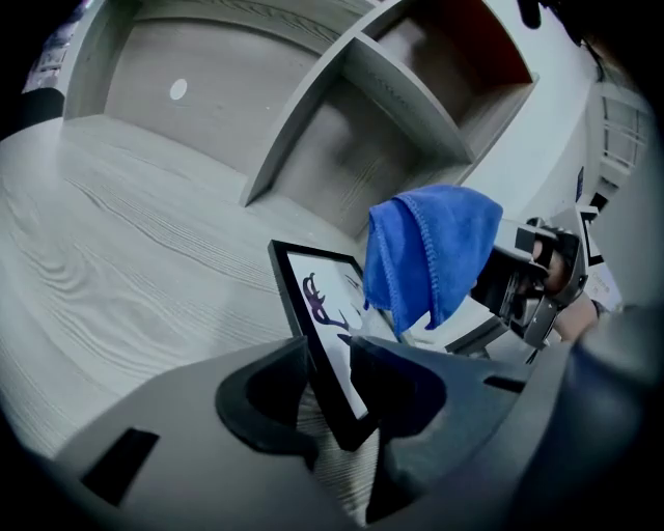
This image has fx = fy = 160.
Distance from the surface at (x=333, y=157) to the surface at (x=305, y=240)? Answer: 19.1 centimeters.
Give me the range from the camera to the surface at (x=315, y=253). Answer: 21.5 centimeters.
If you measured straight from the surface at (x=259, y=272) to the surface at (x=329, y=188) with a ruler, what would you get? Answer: 25.8 centimeters.
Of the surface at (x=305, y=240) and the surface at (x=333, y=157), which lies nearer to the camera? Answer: The surface at (x=305, y=240).
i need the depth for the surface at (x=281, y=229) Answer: 22.5 centimeters.
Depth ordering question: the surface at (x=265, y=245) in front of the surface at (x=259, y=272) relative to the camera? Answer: No.
